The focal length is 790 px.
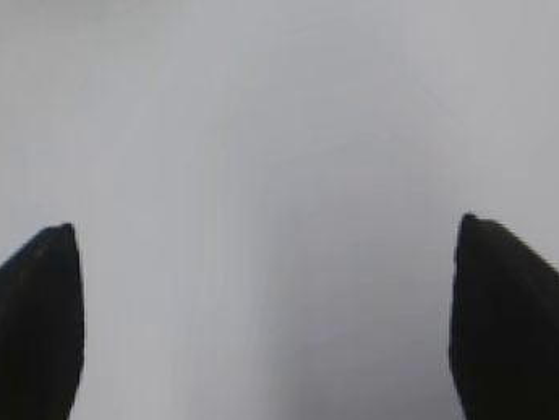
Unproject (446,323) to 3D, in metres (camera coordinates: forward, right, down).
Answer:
(0.343, 0.070, 0.047)

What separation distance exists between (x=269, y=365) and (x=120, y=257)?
87 mm

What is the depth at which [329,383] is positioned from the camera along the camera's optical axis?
336 millimetres

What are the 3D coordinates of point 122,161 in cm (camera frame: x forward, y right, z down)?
(39.6, -7.8, -2.4)

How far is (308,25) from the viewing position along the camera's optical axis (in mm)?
427

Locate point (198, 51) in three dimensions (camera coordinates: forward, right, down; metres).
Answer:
(0.426, -0.044, -0.086)

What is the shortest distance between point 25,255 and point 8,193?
30.3 cm

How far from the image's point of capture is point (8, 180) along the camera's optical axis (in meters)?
0.397

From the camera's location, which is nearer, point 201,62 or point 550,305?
point 550,305

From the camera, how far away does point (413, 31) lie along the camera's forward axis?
41.8 centimetres

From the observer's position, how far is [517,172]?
1.222ft

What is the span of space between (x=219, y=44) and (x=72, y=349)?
12.97 inches

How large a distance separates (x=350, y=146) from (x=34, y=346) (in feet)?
0.979

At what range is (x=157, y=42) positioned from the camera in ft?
1.416

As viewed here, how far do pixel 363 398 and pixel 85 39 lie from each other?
0.805 feet

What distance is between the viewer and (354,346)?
34.2cm

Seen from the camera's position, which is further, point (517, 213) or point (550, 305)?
point (517, 213)

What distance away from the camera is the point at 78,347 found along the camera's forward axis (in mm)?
121

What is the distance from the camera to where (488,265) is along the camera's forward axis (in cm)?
10.4

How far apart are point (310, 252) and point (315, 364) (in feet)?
0.165

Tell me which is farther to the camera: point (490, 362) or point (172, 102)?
point (172, 102)
